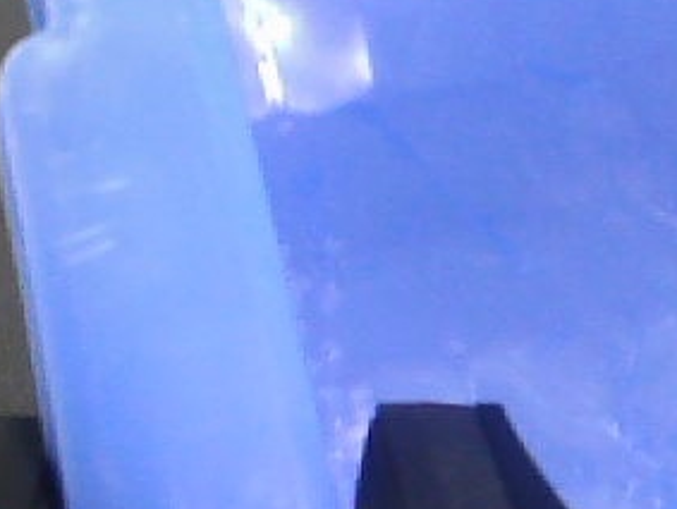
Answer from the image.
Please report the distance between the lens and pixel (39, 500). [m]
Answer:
0.093 m
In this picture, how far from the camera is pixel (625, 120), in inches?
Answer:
11.9 in
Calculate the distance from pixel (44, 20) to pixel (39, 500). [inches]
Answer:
1.6 in
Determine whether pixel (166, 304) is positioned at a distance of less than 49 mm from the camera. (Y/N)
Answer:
N
